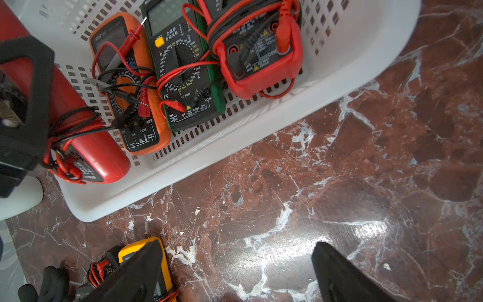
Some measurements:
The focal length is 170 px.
* **gripper tip distance to the orange-cased multimeter at (145,132):** 20.7 cm
* **gripper tip distance to the white basket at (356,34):** 13.7 cm
